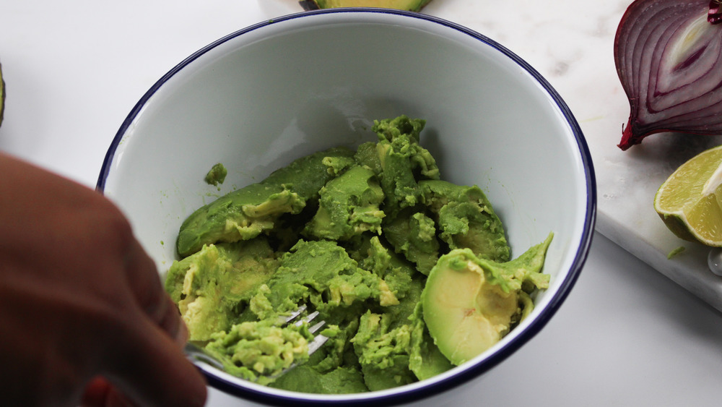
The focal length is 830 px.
How much distance separates the camera from the chunk of avocado located at 258,204? Round it. Write numbers in words. thirty-four centimetres
Determine whether point 128,332 is located at a distance greater than 10 centimetres from the camera. Answer yes or no. yes
How far from the chunk of avocado located at 258,204 is point 409,211? Round it. Write numbers in words. six centimetres
Can you tell me which is farther away, point 409,211 or point 209,322? point 409,211
In this image, is point 261,94 over 70 centimetres away from the camera? Answer yes or no. no
What is the direct line distance between point 128,332 and point 209,322? Round it. Write numbers in words. ten centimetres
